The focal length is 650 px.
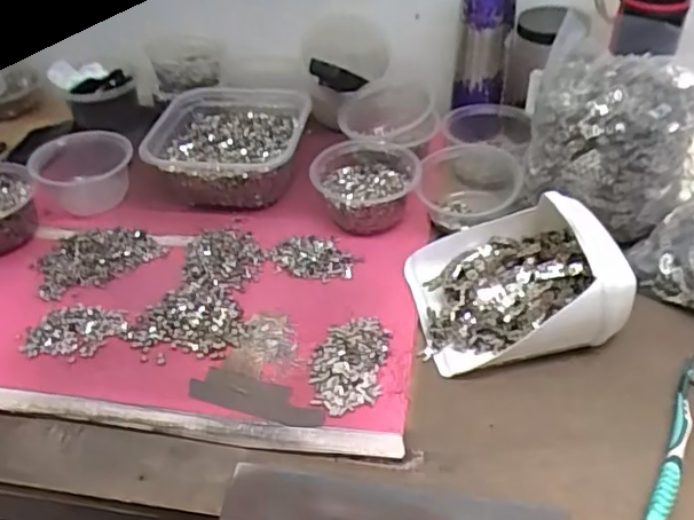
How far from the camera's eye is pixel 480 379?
566 millimetres

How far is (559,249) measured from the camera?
2.023 feet

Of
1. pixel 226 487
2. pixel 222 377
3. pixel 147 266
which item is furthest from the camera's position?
pixel 147 266

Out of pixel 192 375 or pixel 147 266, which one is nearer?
pixel 192 375

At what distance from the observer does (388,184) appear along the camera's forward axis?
709mm

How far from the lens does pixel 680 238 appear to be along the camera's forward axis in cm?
61.9

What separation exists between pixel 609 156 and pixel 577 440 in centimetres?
25.2

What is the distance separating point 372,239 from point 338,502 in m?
0.293

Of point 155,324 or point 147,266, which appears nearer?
point 155,324

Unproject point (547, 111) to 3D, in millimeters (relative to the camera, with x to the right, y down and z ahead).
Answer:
(194, -143, 633)

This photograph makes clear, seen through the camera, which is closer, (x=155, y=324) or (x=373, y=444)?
(x=373, y=444)

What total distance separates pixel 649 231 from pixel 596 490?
11.39 inches

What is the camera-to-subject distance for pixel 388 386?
551 mm

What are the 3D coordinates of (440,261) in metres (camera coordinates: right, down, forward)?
(0.092, 0.002, 0.647)

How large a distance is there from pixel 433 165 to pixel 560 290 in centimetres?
22.5

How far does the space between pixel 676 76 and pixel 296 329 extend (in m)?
0.429

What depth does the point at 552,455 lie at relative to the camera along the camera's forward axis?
517 millimetres

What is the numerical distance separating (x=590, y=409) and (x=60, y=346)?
0.469 meters

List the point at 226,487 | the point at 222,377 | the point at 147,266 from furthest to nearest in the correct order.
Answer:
the point at 147,266, the point at 222,377, the point at 226,487

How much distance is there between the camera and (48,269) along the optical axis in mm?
672

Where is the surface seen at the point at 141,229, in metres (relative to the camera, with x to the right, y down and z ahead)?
(-0.223, -0.033, 0.710)

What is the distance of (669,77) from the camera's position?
617mm

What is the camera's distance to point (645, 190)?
0.615m
